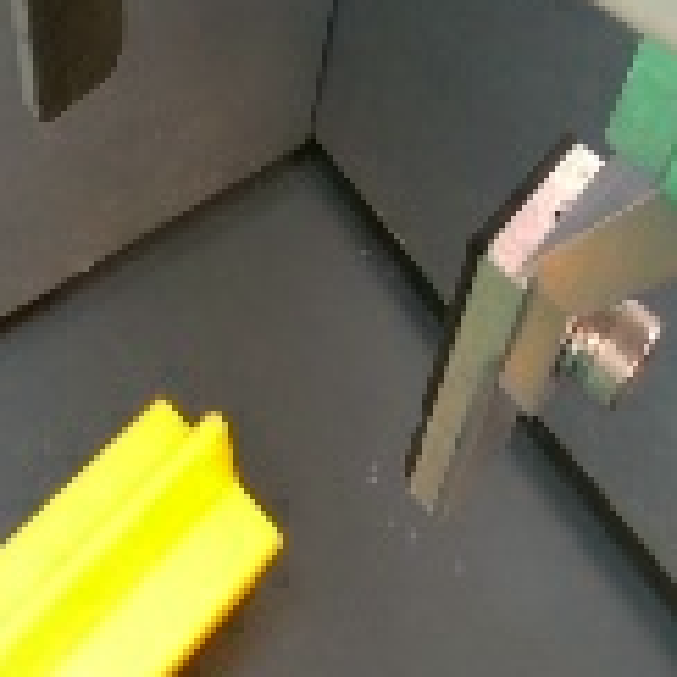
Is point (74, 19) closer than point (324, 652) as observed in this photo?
Yes

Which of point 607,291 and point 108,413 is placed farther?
point 108,413

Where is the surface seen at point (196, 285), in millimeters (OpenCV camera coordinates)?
(-55, -15, 335)

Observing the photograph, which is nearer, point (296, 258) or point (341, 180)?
point (296, 258)

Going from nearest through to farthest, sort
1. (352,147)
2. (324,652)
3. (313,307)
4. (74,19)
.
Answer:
1. (74,19)
2. (324,652)
3. (313,307)
4. (352,147)

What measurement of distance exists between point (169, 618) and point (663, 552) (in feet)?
0.508

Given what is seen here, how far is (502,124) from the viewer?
0.331 metres

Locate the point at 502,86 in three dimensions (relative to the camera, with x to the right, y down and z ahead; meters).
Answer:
(0.057, -0.068, 0.333)

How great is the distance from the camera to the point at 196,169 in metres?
0.343

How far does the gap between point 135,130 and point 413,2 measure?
0.115 m

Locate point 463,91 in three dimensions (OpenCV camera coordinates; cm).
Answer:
(4.5, -6.8, 34.0)

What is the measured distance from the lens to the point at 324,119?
0.369 meters

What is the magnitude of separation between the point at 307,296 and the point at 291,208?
3.7 centimetres

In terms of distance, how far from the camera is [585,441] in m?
0.301

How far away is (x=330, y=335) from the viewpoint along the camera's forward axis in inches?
13.01

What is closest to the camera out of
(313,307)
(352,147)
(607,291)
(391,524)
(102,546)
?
(607,291)

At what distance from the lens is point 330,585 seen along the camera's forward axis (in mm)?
278

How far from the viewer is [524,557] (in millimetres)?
293

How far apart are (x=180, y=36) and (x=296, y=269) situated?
8.1 cm

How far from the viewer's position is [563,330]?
0.118 metres

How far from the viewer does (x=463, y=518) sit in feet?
0.974

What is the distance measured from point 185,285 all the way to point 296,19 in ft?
0.313

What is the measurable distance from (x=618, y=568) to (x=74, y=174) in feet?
0.703
